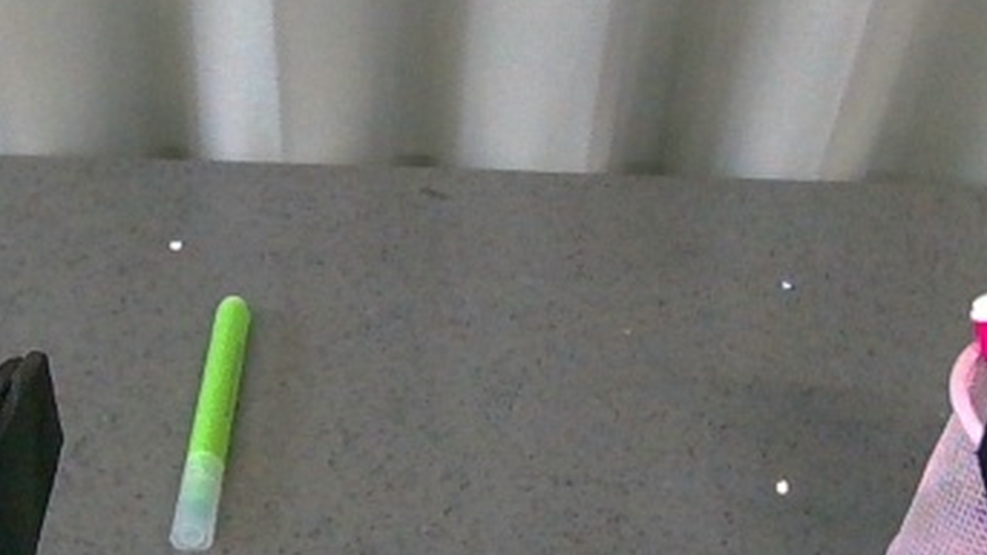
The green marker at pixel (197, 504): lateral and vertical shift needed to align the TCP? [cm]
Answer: 8.8 to the left; 26.4 down
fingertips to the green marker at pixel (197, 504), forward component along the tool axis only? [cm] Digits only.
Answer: 23.8
